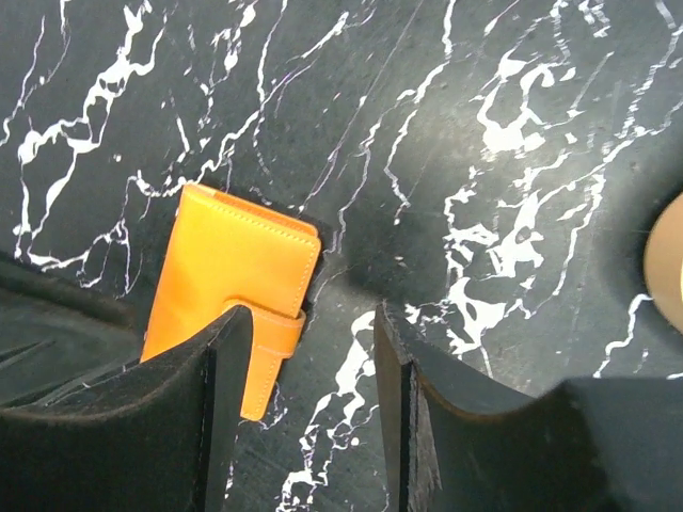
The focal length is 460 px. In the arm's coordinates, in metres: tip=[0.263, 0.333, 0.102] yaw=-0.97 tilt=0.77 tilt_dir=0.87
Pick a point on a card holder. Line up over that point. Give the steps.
Card holder: at (243, 251)
Going straight down, the gripper lands at: (358, 273)
Error right in the picture ~ -0.052 m
Error up in the picture ~ 0.013 m
Picture right, in the arm's axes = (cos(yaw), sin(yaw)) = (cos(-0.97), sin(-0.97)) = (0.565, -0.825)
Picture up, in the arm's axes = (-sin(yaw), cos(yaw)) = (0.825, 0.565)
Move = error right * picture right + error up * picture up = -0.052 * (0.565, -0.825) + 0.013 * (0.825, 0.565) = (-0.019, 0.050) m
Goal = tip + move = (0.263, 0.333) + (-0.019, 0.050) = (0.244, 0.383) m
Distance to move = sqrt((-0.019)**2 + 0.050**2) = 0.053 m
Lined up before moving (within 0.02 m)? 0.053 >= 0.02, so no
